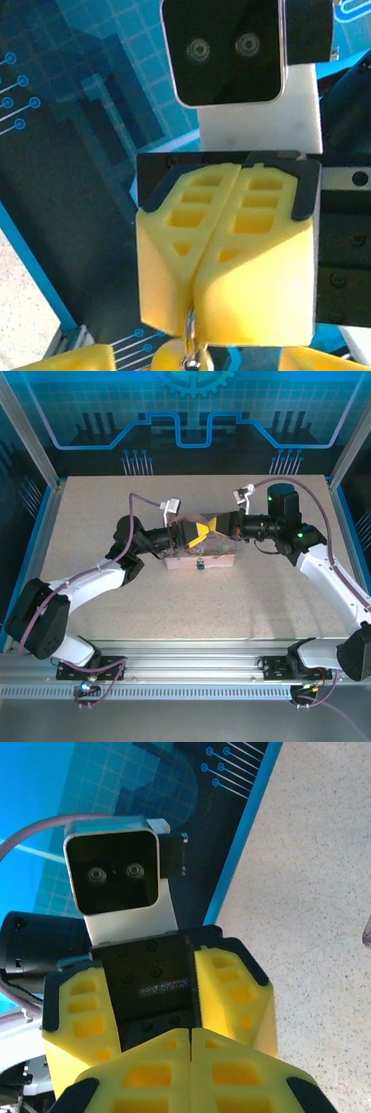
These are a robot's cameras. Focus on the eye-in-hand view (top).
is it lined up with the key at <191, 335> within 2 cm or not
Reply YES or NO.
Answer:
YES
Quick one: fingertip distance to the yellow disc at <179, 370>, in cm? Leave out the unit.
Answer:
0.4
